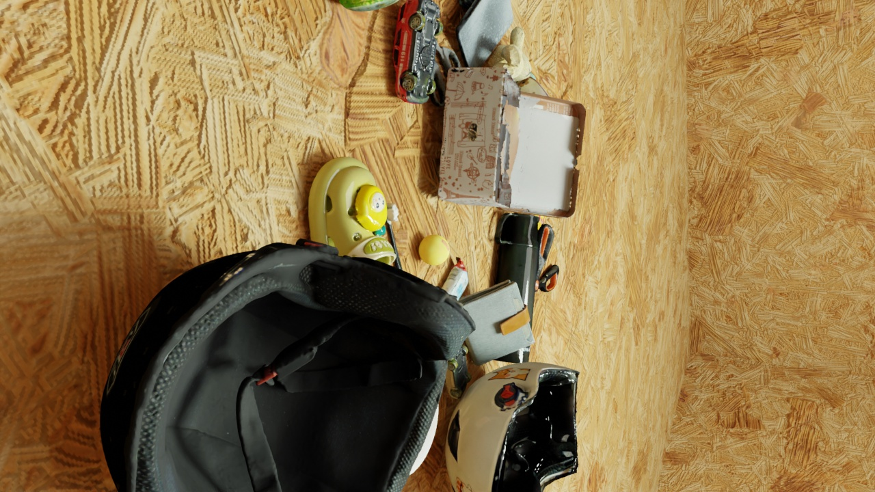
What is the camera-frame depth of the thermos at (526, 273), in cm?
103.3
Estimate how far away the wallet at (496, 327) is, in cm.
94.7
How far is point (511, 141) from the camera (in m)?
0.826
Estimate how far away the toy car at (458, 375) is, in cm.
90.0
